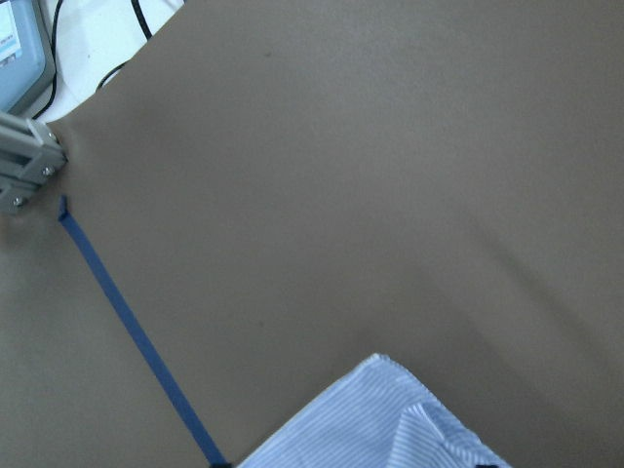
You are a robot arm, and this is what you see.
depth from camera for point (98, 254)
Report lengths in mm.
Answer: about 317 mm
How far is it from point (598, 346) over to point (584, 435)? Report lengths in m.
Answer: about 0.043 m
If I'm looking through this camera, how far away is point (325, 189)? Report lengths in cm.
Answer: about 27.3 cm
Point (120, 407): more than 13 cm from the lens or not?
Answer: yes
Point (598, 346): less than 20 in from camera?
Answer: yes
